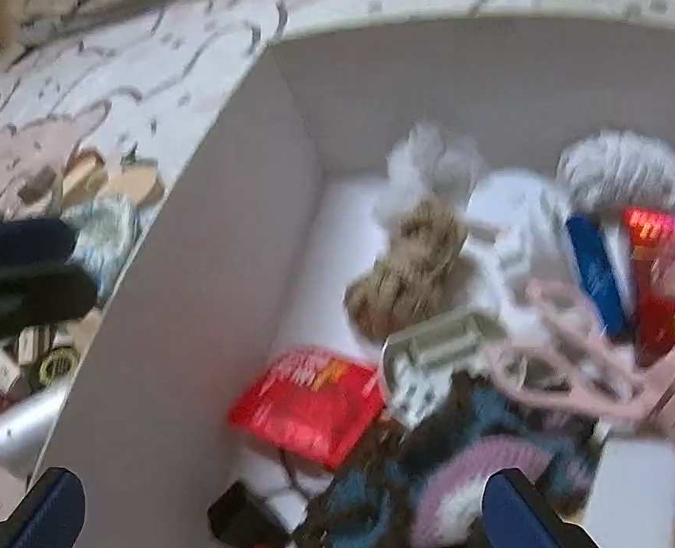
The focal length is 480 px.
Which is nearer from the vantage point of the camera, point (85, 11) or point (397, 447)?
point (397, 447)

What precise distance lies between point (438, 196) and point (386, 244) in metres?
0.044

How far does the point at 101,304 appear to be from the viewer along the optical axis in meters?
0.303

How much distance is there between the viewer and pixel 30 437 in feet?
0.728

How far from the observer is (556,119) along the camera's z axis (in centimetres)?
26.1

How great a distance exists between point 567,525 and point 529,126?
0.248m

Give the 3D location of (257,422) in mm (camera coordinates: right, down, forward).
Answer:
(-37, 69, 213)

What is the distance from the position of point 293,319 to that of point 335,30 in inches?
6.82

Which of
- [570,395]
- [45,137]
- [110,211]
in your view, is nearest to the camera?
[570,395]

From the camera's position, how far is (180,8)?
0.742m

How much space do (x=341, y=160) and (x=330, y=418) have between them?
0.190 meters

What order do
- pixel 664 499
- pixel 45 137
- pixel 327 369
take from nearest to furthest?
pixel 664 499, pixel 327 369, pixel 45 137

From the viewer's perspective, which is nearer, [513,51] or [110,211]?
[513,51]

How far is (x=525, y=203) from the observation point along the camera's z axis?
26.5cm

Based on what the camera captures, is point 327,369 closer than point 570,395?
No

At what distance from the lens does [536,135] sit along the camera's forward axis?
0.897 ft

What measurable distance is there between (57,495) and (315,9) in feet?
2.034

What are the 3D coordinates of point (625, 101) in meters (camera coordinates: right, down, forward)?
(0.173, -0.107, 0.235)

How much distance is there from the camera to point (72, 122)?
588 mm

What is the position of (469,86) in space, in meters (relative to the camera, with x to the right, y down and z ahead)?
(0.080, -0.112, 0.262)

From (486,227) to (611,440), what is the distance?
13.6 centimetres

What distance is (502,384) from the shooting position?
0.587 feet

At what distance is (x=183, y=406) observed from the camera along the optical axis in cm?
19.0
